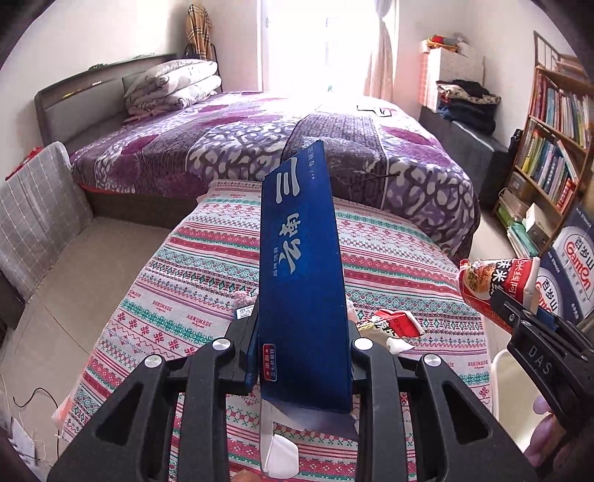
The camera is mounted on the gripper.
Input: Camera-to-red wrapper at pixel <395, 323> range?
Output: Approximately 0.23 metres
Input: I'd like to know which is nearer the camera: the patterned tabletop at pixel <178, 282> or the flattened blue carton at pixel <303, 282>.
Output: The flattened blue carton
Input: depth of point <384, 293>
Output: Approximately 0.33 metres
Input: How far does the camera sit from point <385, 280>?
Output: Approximately 0.34 metres
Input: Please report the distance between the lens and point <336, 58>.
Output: Approximately 1.76 metres
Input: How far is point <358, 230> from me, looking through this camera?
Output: Approximately 0.42 metres
